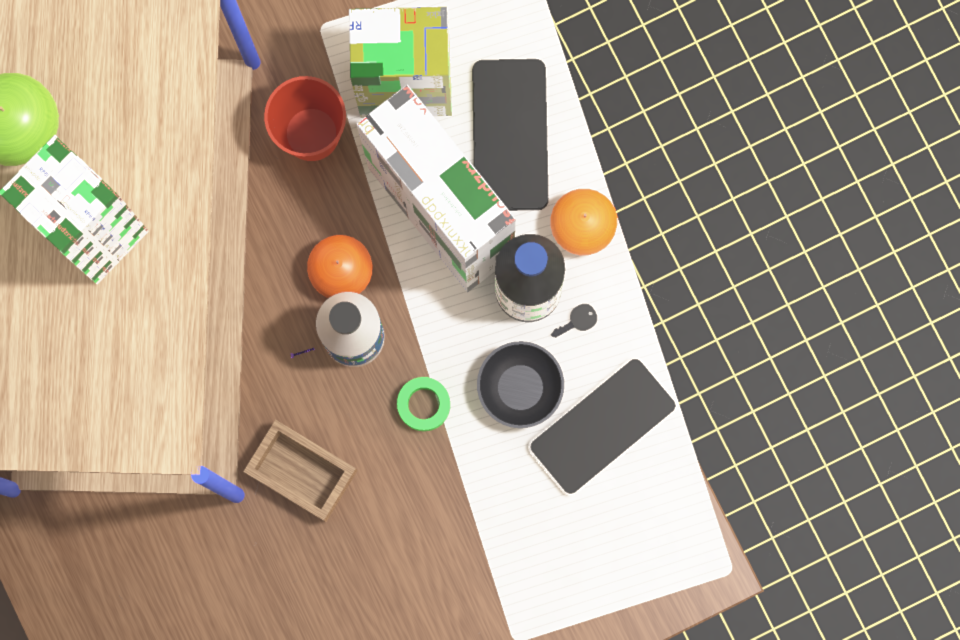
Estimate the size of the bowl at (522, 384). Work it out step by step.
True size ≈ 8.6 cm
Edges: (477, 384), (564, 384)
Apparent size = 564 − 477 = 87 px
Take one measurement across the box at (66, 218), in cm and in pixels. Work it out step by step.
True size ≈ 6.4 cm
Edges: (47, 239), (102, 181)
Apparent size = √((102 − 47)² + (239 − 181)²) = 80 px
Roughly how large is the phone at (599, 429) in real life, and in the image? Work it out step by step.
True size ≈ 14.5 cm
Edges: (547, 472), (659, 380)
Apparent size = √((659 − 547)² + (472 − 380)²) = 145 px
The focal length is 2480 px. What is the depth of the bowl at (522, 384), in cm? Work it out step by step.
Depth = focal length × true size ÷ apparent size = 2480 × 8.6 ÷ 87 = 245.1 cm
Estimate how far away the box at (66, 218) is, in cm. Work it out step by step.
Depth = focal length × true size ÷ apparent size = 2480 × 6.4 ÷ 80 = 198.4 cm
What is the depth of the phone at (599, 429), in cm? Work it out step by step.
Depth = focal length × true size ÷ apparent size = 2480 × 14.5 ÷ 145 = 248.0 cm
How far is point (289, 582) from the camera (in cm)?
245.0
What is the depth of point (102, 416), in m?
2.164
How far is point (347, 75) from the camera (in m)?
2.516
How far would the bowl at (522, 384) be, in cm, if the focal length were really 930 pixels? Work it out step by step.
Depth = focal length × true size ÷ apparent size = 930 × 8.6 ÷ 87 = 91.9 cm
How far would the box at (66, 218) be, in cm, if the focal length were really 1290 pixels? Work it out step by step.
Depth = focal length × true size ÷ apparent size = 1290 × 6.4 ÷ 80 = 103.2 cm
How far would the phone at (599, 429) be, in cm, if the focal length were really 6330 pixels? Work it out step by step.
Depth = focal length × true size ÷ apparent size = 6330 × 14.5 ÷ 145 = 633.0 cm
